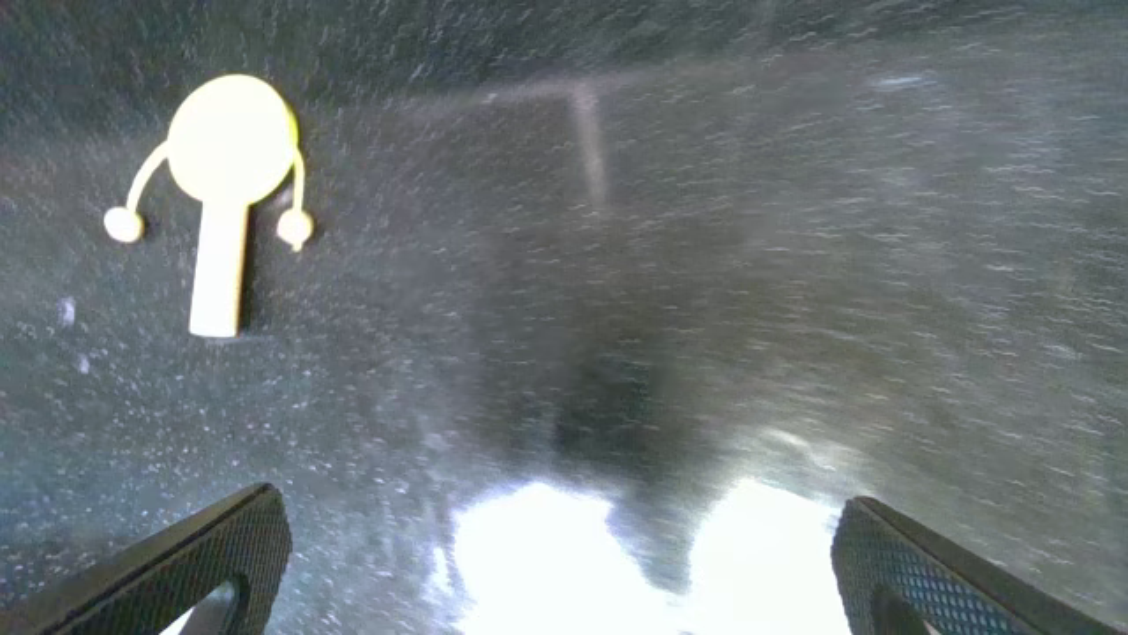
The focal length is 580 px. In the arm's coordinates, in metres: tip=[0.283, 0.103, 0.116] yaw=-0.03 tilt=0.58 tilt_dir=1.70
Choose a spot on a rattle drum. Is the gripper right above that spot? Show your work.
Rattle drum: at (228, 187)
Spot straight below the gripper: (595, 432)
Offset right in the picture ≈ -0.140 m
Offset up in the picture ≈ 0.087 m
Picture right, in the arm's axes = (cos(yaw), sin(yaw)) = (cos(-0.03), sin(-0.03)) = (1.000, -0.030)
Picture up, in the arm's axes = (-sin(yaw), cos(yaw)) = (0.030, 1.000)
Move = offset right * picture right + offset up * picture up = -0.140 * (1.000, -0.030) + 0.087 * (0.030, 1.000) = (-0.137, 0.091) m
Target = tip + move = (0.283, 0.103) + (-0.137, 0.091) = (0.146, 0.194) m
Length of the move = sqrt((-0.137)^2 + 0.091^2) = 0.164 m
Lined up (within 0.02 m)? 0.164 >= 0.02, so no
